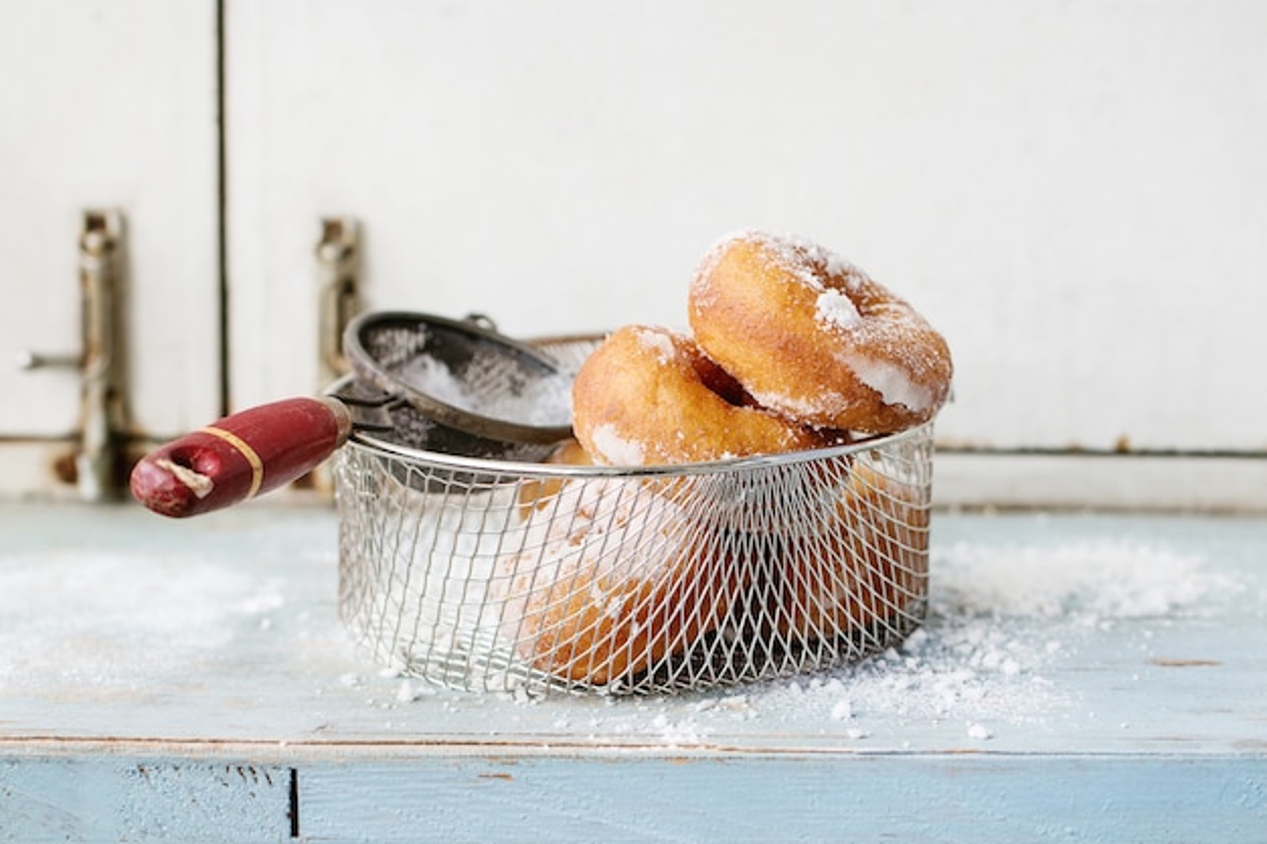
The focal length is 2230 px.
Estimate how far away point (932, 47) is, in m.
0.967
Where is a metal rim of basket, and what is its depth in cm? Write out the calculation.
Pixel: (632, 470)
Edges: (353, 442), (932, 426)
Size in pixels = √((932 − 353)² + (442 − 426)²) = 579 px
True size ≈ 18.5 cm
Depth = focal length × true size ÷ size in pixels = 2230 × 18.5 ÷ 579 = 71.3 cm
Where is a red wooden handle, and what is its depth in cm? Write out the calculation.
Pixel: (239, 456)
Edges: (132, 494), (349, 415)
Size in pixels = √((349 − 132)² + (494 − 415)²) = 231 px
True size ≈ 7.2 cm
Depth = focal length × true size ÷ size in pixels = 2230 × 7.2 ÷ 231 = 69.5 cm
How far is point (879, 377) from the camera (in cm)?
73.1
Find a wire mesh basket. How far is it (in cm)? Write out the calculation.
Pixel: (630, 565)
Edges: (343, 569), (925, 557)
Size in pixels = √((925 − 343)² + (569 − 557)²) = 582 px
True size ≈ 19.6 cm
Depth = focal length × true size ÷ size in pixels = 2230 × 19.6 ÷ 582 = 75.1 cm
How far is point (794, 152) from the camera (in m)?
0.976
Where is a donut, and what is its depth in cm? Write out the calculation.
Pixel: (670, 405)
Edges: (573, 381), (826, 442)
Size in pixels = √((826 − 573)² + (442 − 381)²) = 260 px
True size ≈ 8.6 cm
Depth = focal length × true size ÷ size in pixels = 2230 × 8.6 ÷ 260 = 73.8 cm
